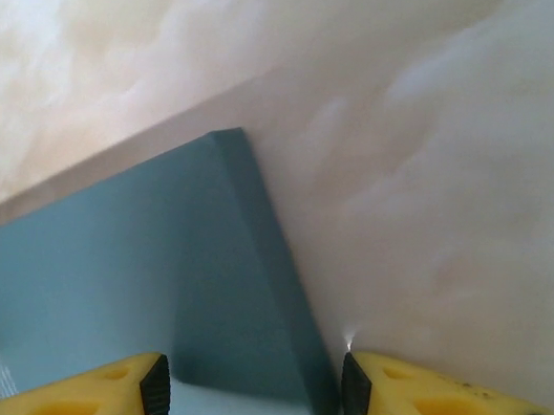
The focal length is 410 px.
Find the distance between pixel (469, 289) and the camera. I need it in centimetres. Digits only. 8.1
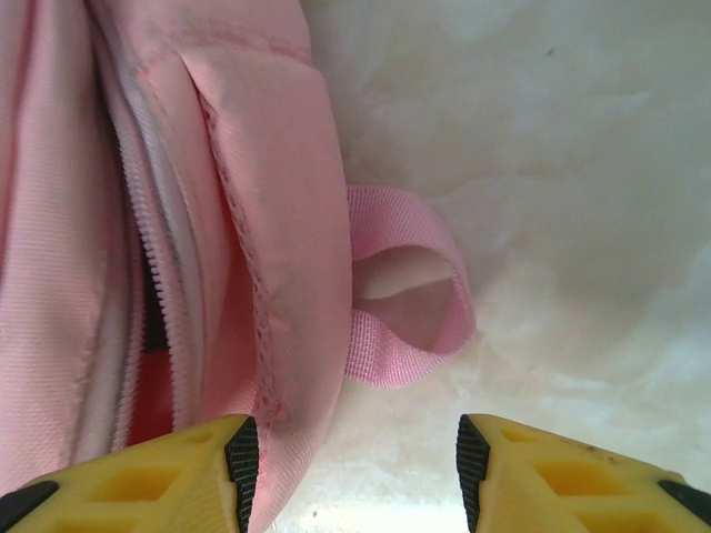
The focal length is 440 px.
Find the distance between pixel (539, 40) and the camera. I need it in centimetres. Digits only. 12.0
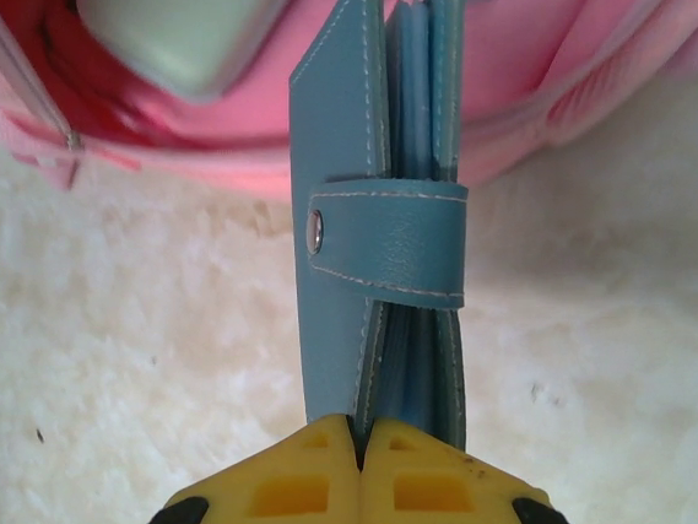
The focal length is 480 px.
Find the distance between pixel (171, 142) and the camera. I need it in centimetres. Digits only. 26.8
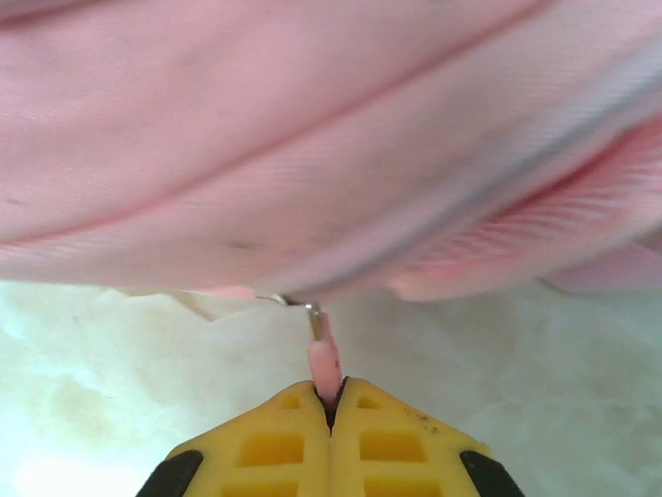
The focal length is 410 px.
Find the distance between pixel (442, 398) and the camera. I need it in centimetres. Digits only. 12.6
